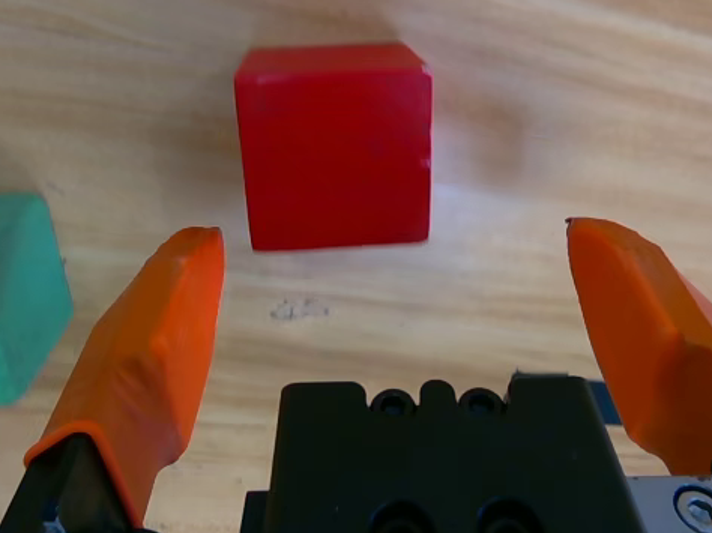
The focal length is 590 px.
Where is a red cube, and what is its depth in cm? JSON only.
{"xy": [334, 117], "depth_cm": 12.0}
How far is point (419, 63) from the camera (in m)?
0.12
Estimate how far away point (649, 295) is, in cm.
10.4
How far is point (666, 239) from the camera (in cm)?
18.7
